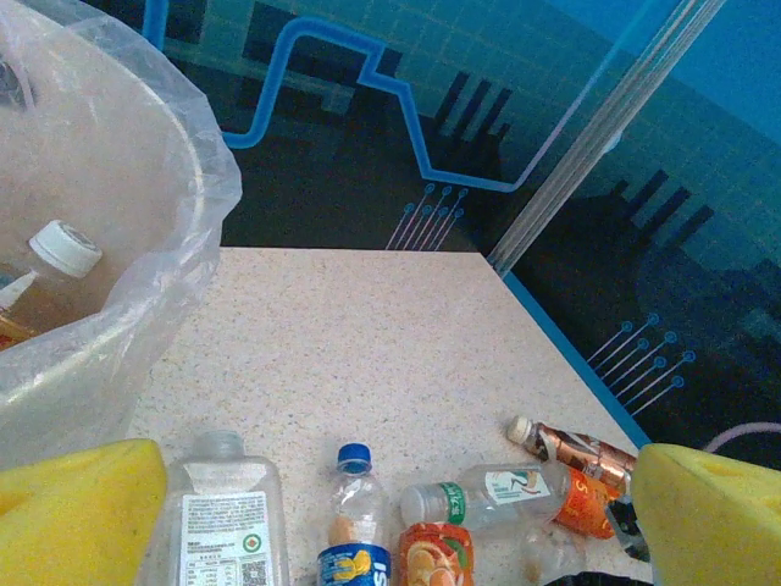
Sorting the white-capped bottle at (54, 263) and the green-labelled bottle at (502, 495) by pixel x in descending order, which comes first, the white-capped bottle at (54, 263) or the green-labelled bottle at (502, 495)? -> the green-labelled bottle
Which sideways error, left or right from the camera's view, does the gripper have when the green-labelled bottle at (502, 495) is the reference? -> left
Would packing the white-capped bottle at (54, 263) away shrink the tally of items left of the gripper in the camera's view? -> yes
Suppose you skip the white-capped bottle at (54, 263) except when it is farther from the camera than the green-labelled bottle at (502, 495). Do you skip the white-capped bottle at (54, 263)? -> yes
